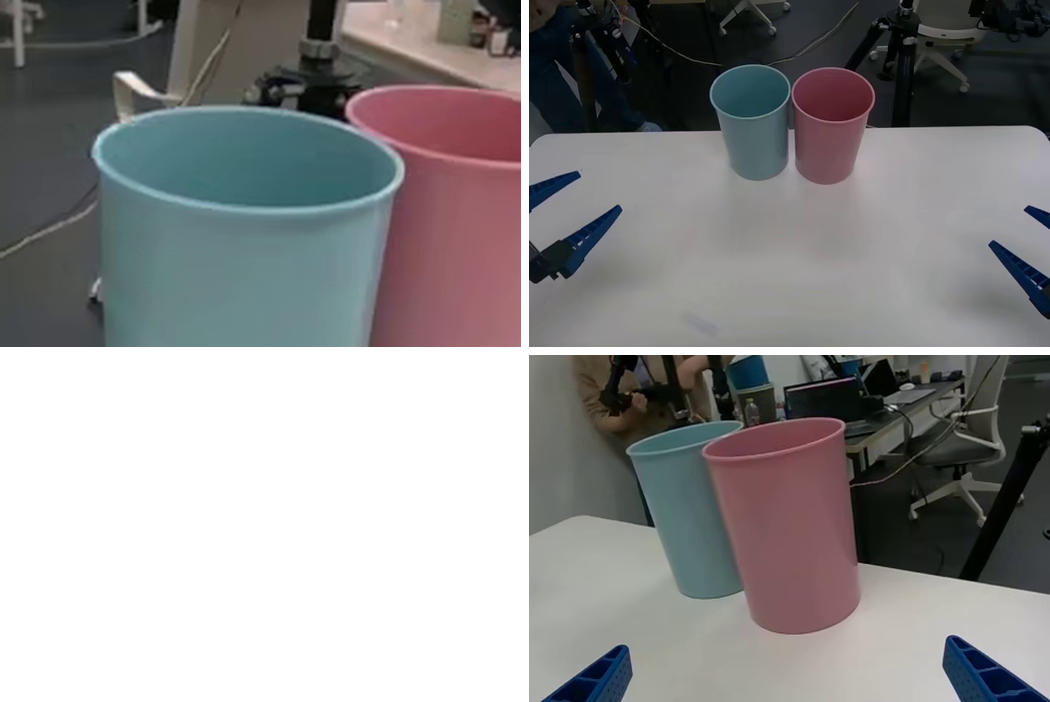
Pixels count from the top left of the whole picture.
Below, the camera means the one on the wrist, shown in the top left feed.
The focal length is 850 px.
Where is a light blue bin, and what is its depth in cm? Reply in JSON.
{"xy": [241, 341], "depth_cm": 41.6}
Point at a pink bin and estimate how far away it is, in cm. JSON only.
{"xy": [474, 278], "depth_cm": 50.0}
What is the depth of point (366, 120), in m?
0.573
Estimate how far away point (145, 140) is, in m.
0.495
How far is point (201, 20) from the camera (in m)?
1.916
